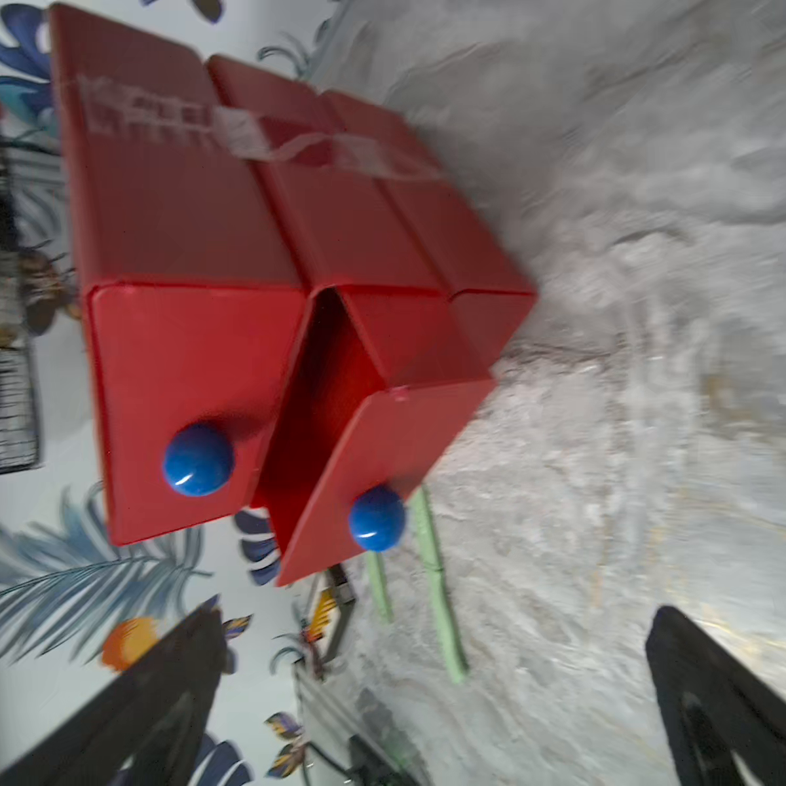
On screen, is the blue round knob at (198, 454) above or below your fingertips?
Above
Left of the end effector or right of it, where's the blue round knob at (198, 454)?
left
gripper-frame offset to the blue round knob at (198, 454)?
4.2 in left, 0.9 in down and 3.8 in forward
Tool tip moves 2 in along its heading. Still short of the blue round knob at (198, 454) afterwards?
Yes
